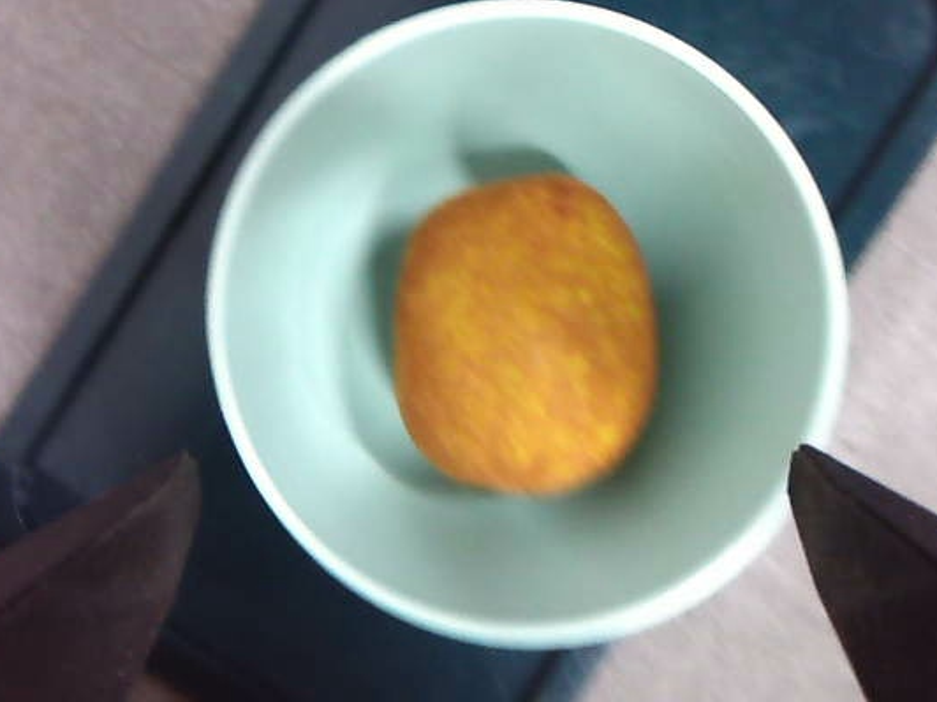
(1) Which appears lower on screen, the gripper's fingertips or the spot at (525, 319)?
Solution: In the photo, the gripper's fingertips appear lower than the spot at (525, 319).
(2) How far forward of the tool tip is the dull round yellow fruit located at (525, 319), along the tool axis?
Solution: That'd be 48 millimeters.
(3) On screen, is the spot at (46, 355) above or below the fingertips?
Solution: The spot at (46, 355) appears above the fingertips in the image.
